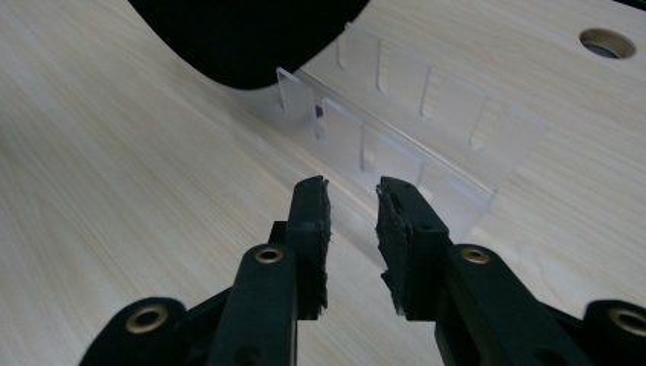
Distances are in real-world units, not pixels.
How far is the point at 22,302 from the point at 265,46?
21.0 centimetres

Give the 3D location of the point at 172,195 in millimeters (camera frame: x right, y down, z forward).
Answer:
(-104, 9, 229)

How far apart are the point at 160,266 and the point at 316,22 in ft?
0.600

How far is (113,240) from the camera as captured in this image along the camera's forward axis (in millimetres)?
212

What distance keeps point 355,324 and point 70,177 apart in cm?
22.4

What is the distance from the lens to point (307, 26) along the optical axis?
0.214 meters

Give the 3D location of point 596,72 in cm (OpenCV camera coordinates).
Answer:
(24.9, -10.0, 29.9)

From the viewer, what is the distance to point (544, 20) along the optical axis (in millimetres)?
344

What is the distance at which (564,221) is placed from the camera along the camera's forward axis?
8.54 inches

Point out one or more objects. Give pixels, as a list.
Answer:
- clear plastic rack (412, 115)

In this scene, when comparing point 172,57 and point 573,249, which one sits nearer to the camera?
point 573,249

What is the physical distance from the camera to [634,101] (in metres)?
0.278

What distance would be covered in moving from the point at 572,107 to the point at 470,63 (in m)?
0.092

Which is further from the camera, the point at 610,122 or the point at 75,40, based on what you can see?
the point at 75,40

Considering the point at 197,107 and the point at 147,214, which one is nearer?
the point at 147,214

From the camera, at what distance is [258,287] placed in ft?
0.203

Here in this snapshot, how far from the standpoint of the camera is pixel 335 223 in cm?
21.7

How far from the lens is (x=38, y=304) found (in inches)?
7.53
